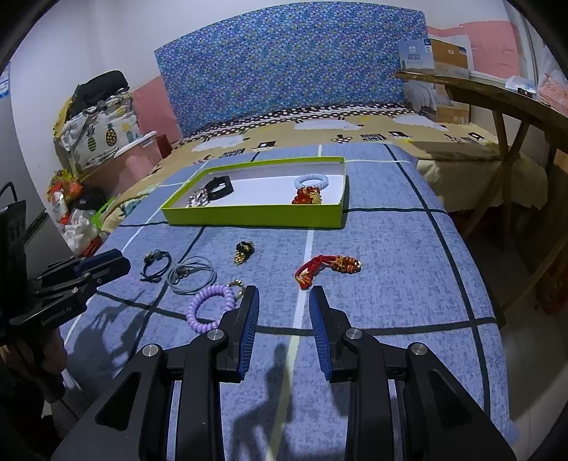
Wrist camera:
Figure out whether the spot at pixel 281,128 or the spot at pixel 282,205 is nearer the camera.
Going with the spot at pixel 282,205.
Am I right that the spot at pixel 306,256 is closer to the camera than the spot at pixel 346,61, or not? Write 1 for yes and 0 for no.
1
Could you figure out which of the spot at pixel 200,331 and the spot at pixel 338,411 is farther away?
That's the spot at pixel 200,331.
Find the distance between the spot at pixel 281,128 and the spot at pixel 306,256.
About 980mm, straight-line.
